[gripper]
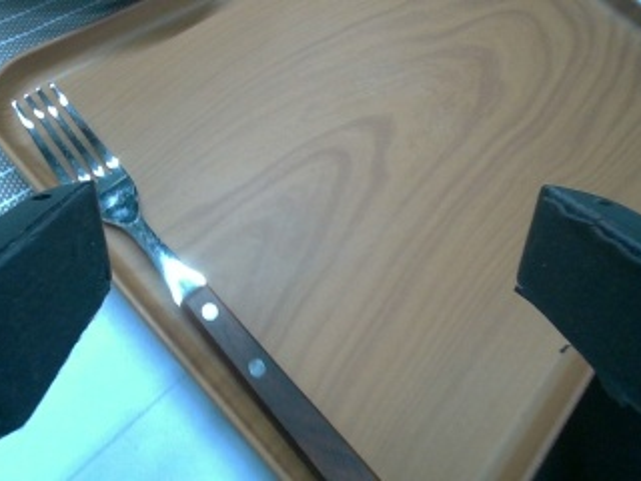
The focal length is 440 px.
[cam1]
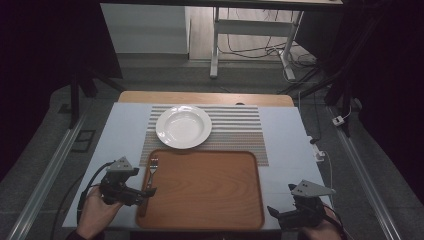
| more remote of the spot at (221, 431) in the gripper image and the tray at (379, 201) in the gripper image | the tray at (379, 201) in the gripper image |
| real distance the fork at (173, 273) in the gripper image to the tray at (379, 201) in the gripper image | 3.9 in |
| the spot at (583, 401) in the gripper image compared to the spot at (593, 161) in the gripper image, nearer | the spot at (583, 401) in the gripper image |
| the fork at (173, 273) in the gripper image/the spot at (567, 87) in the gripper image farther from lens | the spot at (567, 87) in the gripper image |
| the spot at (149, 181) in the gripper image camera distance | 7.2 in |
